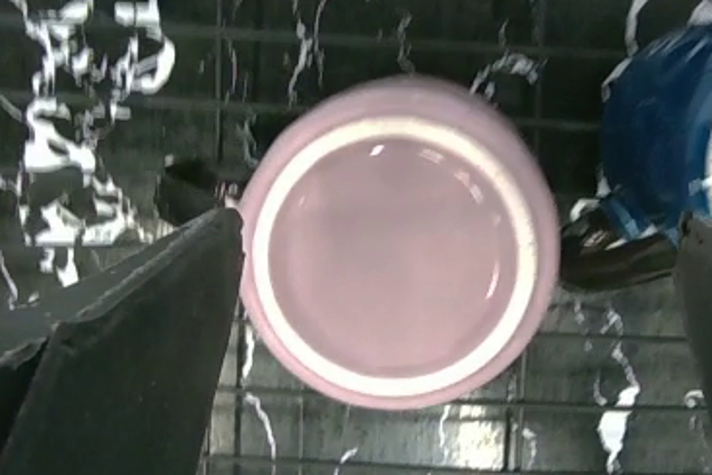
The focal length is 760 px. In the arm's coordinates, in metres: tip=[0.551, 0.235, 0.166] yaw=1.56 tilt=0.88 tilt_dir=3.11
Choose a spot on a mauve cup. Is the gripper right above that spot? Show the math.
Mauve cup: pixel (400, 214)
Where the gripper would land: (451, 214)
Offset right in the picture ~ -0.013 m
Offset up in the picture ~ 0.001 m
Picture right, in the arm's axes = (cos(yaw), sin(yaw)) = (cos(1.56), sin(1.56)) = (0.011, 1.000)
Picture up, in the arm's axes = (-sin(yaw), cos(yaw)) = (-1.000, 0.011)
Move = offset right * picture right + offset up * picture up = -0.013 * (0.011, 1.000) + 0.001 * (-1.000, 0.011) = (-0.001, -0.013) m
Target = tip + move = (0.551, 0.235) + (-0.001, -0.013) = (0.550, 0.222) m
Distance to move = sqrt((-0.001)**2 + (-0.013)**2) = 0.013 m
Lined up (within 0.02 m)? 0.013 < 0.02, so yes
